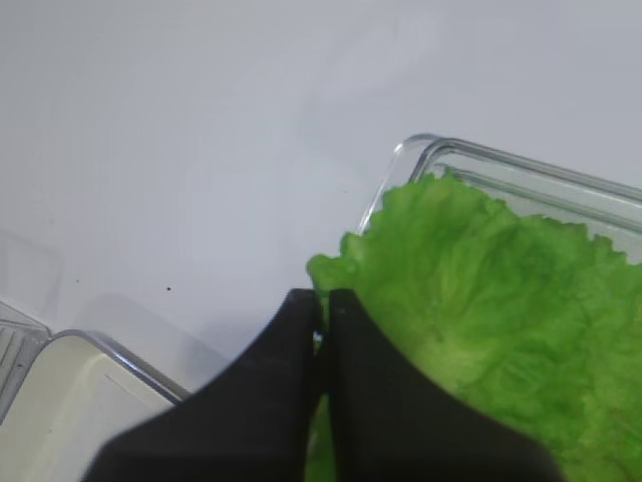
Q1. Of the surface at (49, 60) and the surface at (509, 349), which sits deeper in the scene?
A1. surface at (49, 60)

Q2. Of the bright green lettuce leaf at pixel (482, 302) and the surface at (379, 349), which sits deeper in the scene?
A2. bright green lettuce leaf at pixel (482, 302)

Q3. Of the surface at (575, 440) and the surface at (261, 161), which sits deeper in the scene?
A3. surface at (261, 161)

